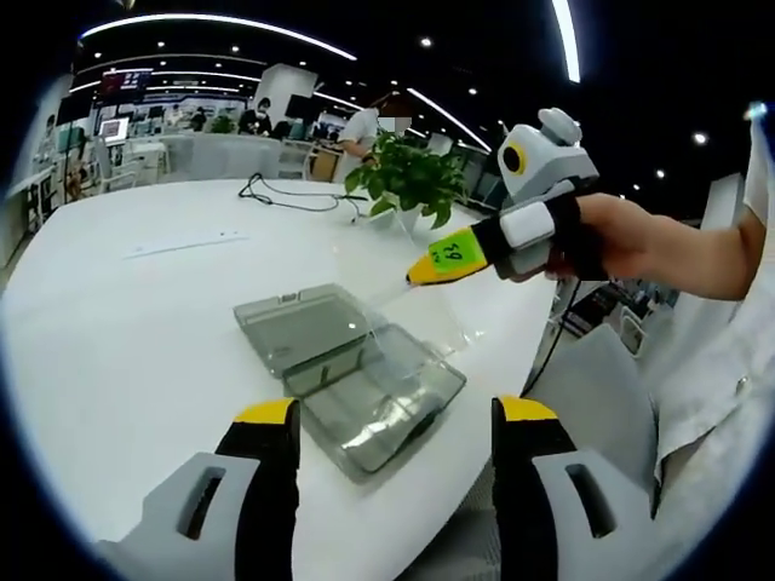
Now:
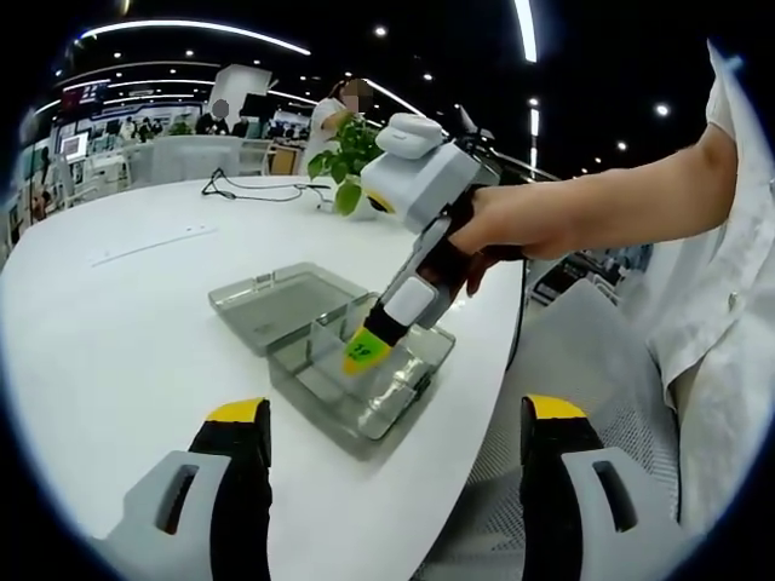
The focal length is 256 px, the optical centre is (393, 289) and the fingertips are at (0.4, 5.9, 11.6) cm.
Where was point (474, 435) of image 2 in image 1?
[469, 468]
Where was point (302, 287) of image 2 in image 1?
[326, 309]
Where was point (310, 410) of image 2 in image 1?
[317, 436]
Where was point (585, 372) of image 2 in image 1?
[590, 423]
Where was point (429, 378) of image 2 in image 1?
[434, 416]
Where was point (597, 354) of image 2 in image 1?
[605, 406]
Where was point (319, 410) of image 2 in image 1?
[324, 437]
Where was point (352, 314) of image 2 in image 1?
[371, 343]
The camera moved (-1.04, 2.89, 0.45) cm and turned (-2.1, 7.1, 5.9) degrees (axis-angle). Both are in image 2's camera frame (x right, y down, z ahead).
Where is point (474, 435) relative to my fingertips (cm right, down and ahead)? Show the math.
In image 1: (469, 468)
Lens distortion: too large to triangulate
Depth ~ 21.3 cm
Right of the camera ~ 7.9 cm
Down from the camera ~ 14.4 cm
From the fingertips = (right, down, depth) - fingertips = (7.9, 14.4, 21.3) - (0.4, 5.9, 11.6) = (7.5, 8.5, 9.7) cm
Would closing now pinch that exact spot? no
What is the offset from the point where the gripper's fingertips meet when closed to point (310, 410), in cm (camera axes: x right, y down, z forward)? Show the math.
In image 1: (317, 436)
Lens distortion: too large to triangulate
Depth ~ 17.8 cm
Right of the camera ~ -6.5 cm
Down from the camera ~ 9.6 cm
From the fingertips = (right, down, depth) - fingertips = (-6.5, 9.6, 17.8) - (0.4, 5.9, 11.6) = (-6.9, 3.7, 6.2) cm
Would closing now pinch that exact spot? no
